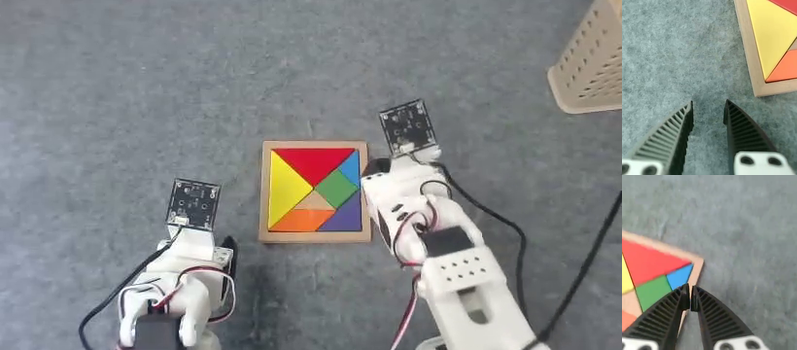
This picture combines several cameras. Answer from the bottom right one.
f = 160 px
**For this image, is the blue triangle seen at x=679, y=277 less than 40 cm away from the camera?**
Yes.

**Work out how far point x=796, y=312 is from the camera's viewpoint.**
The camera is 19.5 cm from point x=796, y=312.

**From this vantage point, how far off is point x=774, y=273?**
The camera is 21.2 cm from point x=774, y=273.

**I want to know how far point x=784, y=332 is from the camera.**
Depth: 18.5 cm.

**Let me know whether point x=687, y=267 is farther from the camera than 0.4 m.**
No.

